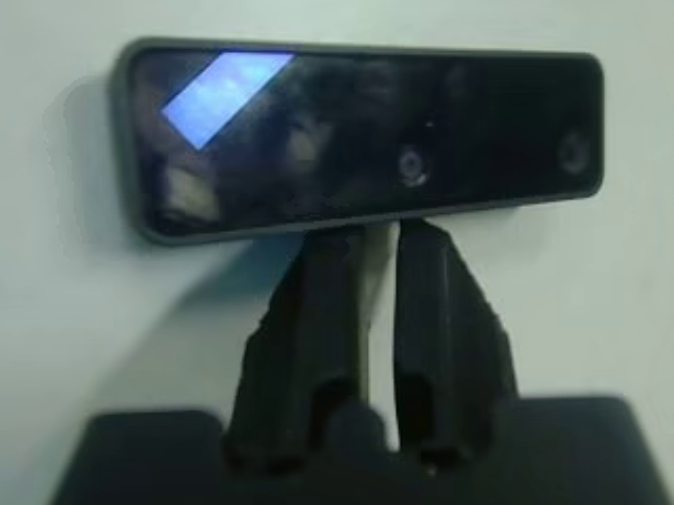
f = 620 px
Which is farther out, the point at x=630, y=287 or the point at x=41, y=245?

point at x=630, y=287

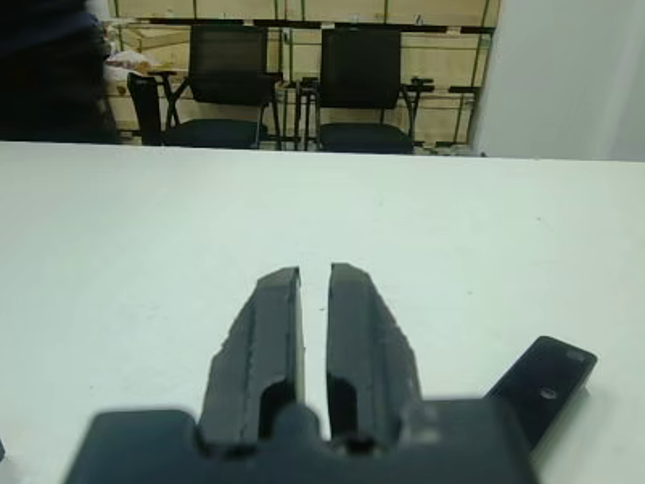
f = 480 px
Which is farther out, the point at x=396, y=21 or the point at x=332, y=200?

point at x=396, y=21

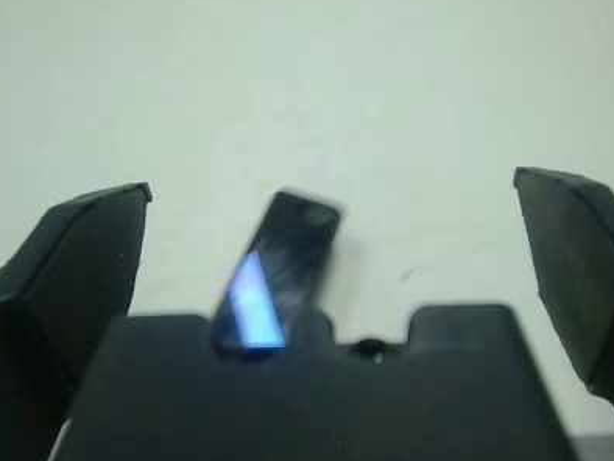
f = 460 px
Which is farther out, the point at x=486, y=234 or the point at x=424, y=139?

point at x=424, y=139

